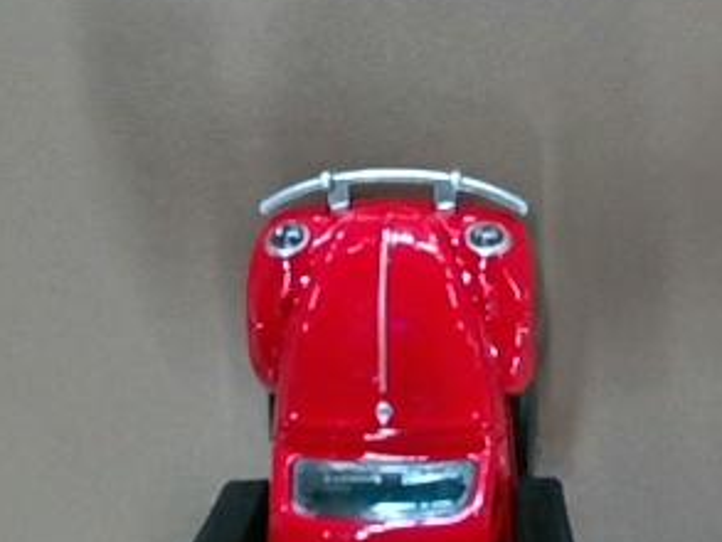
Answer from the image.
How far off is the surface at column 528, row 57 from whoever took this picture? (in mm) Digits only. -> 151
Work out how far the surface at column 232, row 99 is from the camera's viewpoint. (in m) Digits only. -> 0.159
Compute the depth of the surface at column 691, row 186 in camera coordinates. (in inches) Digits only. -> 6.0
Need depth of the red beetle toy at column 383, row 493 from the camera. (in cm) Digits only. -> 13.4
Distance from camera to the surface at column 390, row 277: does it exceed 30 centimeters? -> no
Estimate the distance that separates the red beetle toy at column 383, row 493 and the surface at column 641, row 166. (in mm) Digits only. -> 67
